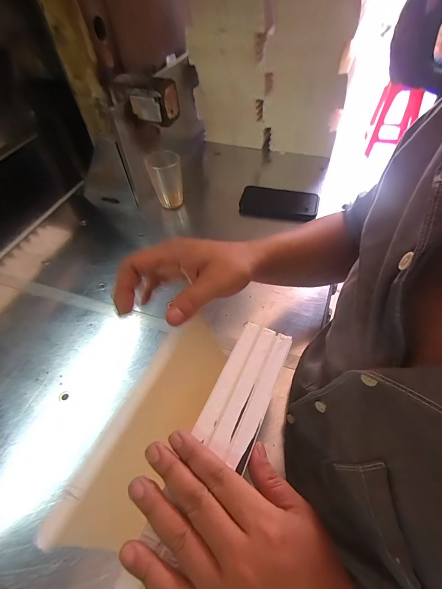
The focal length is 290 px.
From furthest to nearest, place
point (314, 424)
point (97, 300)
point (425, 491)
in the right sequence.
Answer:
point (97, 300) → point (314, 424) → point (425, 491)

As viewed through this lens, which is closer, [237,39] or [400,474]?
[400,474]

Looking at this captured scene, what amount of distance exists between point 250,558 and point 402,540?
8.7 cm

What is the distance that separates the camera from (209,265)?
0.935 ft

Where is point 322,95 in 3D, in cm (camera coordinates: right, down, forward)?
(22.0, -41.2, 65.3)

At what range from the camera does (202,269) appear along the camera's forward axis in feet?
0.955

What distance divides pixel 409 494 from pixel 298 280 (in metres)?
0.284

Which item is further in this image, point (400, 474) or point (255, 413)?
point (255, 413)

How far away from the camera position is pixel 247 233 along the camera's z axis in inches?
27.87

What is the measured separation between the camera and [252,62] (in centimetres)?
69.3

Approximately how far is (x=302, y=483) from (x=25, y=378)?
0.395 m

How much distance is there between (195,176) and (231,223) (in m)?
0.202

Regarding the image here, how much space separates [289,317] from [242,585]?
1.170 feet

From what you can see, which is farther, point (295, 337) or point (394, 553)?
point (295, 337)

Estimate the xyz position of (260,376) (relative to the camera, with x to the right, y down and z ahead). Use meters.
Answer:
(0.037, 0.075, 0.255)

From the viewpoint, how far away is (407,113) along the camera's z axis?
192.7cm

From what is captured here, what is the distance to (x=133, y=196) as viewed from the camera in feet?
2.159

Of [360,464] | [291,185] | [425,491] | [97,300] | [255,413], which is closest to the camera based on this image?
[425,491]

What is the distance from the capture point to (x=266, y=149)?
0.782 m

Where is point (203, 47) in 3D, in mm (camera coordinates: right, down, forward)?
(-29, -498, 664)

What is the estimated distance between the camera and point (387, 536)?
159 millimetres

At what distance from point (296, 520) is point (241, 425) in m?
0.076

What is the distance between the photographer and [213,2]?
0.604 m
